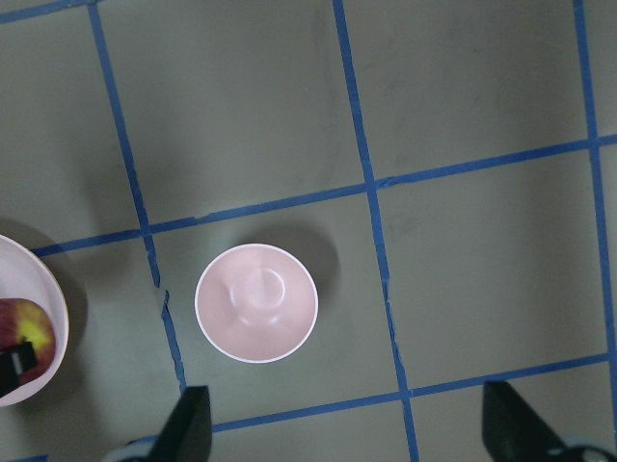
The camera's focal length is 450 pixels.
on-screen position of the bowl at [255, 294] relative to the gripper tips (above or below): above
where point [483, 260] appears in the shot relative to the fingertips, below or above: above
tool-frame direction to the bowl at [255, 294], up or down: down
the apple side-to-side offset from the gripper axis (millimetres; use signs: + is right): -264
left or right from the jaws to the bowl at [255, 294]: left
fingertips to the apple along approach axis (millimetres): 223
